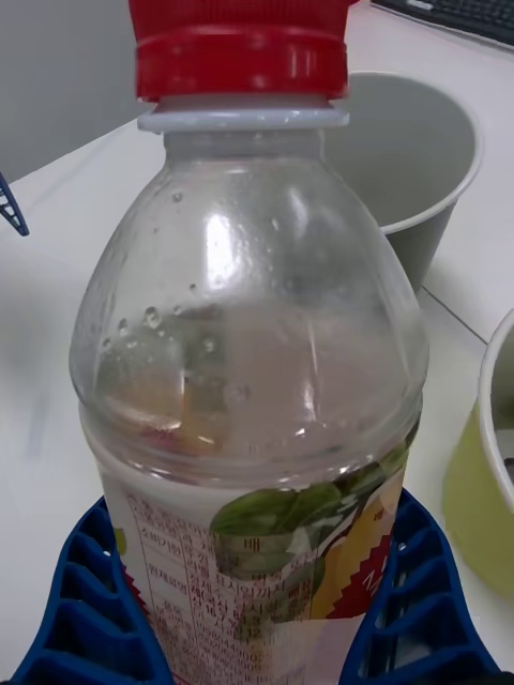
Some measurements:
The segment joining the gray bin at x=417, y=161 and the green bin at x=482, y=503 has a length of 32 cm.
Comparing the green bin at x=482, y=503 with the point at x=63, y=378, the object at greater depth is the point at x=63, y=378.
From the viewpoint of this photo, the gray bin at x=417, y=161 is 40 cm away.
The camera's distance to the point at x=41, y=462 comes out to 47 cm.
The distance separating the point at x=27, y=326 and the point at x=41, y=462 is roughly 21 cm.
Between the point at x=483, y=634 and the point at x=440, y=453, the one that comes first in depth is the point at x=483, y=634.
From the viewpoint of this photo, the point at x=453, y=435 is 42 cm away.
